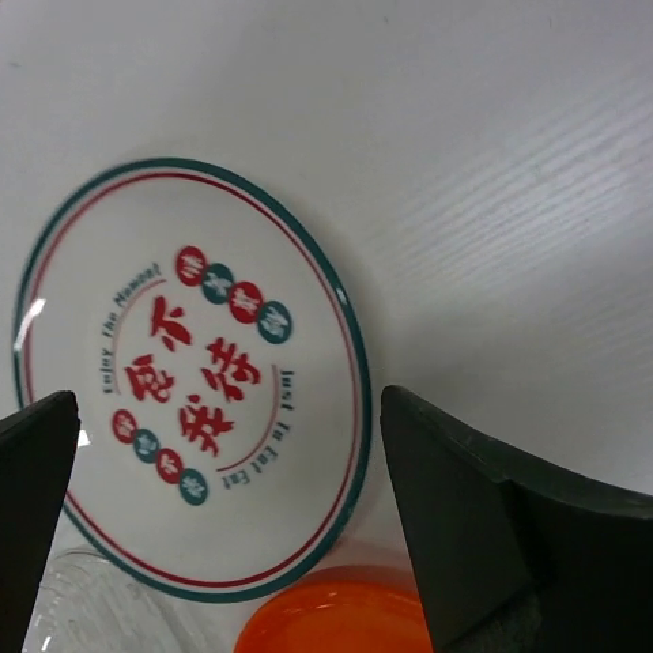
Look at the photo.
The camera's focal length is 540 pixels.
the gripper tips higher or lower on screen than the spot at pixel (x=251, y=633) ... Higher
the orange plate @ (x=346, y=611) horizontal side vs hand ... Right
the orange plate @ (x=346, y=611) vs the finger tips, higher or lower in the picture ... Lower
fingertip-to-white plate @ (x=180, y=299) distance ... 11.3 centimetres
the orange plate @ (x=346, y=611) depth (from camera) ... 22.0 centimetres
